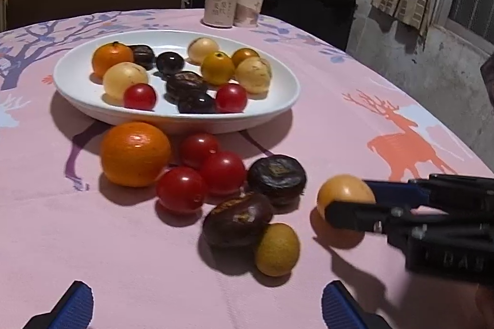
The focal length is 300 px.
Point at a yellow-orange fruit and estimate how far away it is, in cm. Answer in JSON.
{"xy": [344, 193], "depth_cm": 17.4}
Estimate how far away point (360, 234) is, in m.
0.193
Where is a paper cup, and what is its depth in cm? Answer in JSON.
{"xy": [250, 8], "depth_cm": 53.8}
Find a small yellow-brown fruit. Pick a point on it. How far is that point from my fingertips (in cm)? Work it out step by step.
Where the fingertips would meet: at (205, 281), depth ≈ 13.1 cm
Small yellow-brown fruit: at (277, 249), depth ≈ 15.0 cm
Ahead = object depth − fingertip depth = 15.0 − 13.1 = 1.9 cm
Right of the fingertips ≈ 3.7 cm
Down from the fingertips ≈ -1.1 cm
Straight-line distance = √(ahead² + right² + down²) = √(1.9² + 3.7² + (-1.1)²) = 4.3 cm
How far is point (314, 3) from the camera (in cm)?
126.8
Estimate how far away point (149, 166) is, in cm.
17.8
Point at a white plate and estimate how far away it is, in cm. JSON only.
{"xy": [76, 80], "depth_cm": 27.1}
